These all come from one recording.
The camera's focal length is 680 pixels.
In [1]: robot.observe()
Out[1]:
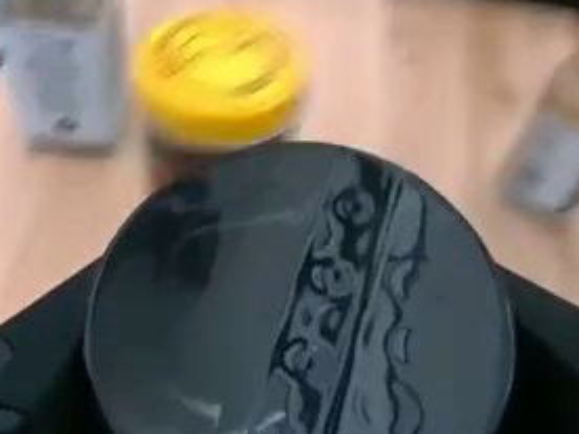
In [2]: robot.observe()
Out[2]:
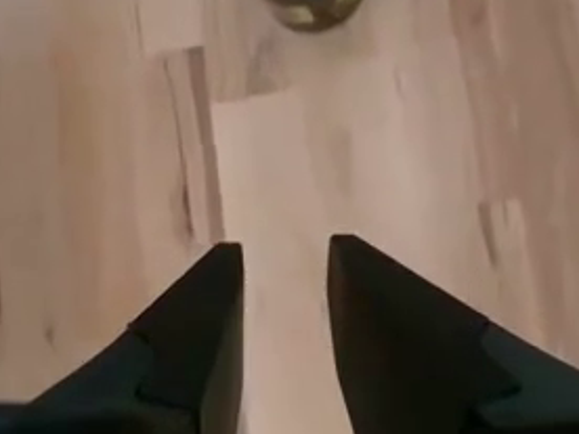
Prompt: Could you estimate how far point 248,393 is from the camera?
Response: About 0.326 m.

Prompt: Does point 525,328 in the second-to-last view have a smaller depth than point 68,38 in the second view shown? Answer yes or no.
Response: Yes.

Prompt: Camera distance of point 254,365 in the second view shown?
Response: About 0.325 m.

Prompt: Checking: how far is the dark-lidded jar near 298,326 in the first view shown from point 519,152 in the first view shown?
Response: About 0.445 m.

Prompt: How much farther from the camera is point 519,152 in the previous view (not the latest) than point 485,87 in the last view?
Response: 0.177 m.

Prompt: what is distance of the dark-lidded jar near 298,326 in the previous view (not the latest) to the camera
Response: About 0.069 m.

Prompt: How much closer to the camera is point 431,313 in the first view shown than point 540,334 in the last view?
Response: 0.228 m.

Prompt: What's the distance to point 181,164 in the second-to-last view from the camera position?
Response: About 0.191 m.

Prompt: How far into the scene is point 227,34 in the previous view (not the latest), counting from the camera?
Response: About 0.190 m.

